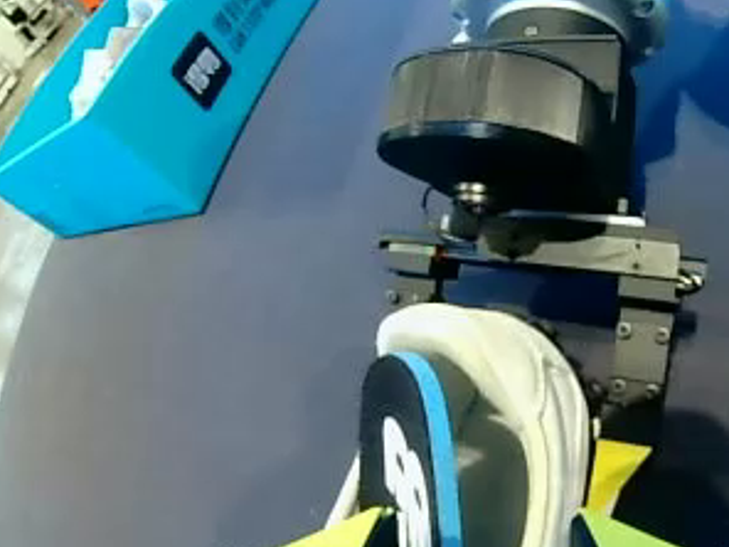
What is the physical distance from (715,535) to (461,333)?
5.92 inches

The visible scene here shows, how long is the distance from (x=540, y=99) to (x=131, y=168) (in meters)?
0.358

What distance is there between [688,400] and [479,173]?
0.475 ft

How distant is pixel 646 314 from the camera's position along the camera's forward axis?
0.526 ft

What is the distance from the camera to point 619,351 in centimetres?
16.3

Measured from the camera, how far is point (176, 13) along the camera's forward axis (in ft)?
1.267

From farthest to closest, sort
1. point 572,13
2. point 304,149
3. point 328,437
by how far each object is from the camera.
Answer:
point 304,149
point 328,437
point 572,13

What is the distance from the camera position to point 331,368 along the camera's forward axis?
0.970 feet

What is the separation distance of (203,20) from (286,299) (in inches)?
10.67

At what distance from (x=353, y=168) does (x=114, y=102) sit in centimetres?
19.4

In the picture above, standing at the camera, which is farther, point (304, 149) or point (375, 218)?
point (304, 149)

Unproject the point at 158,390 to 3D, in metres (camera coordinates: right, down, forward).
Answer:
(-0.157, 0.082, 0.363)

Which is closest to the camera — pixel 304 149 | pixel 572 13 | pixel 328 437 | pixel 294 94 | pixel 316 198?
pixel 572 13

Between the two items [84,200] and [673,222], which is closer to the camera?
[673,222]

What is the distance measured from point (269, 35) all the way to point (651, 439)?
1.614 feet

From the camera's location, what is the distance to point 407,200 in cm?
32.7

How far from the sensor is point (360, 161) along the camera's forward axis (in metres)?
0.367

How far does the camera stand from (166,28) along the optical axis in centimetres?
38.0

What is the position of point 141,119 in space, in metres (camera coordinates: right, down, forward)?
(-0.180, -0.120, 0.373)

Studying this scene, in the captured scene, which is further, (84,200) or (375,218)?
(84,200)

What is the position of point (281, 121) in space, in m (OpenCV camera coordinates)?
(-0.076, -0.132, 0.442)

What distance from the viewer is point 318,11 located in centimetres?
53.2

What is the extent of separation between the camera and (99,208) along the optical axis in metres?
0.473
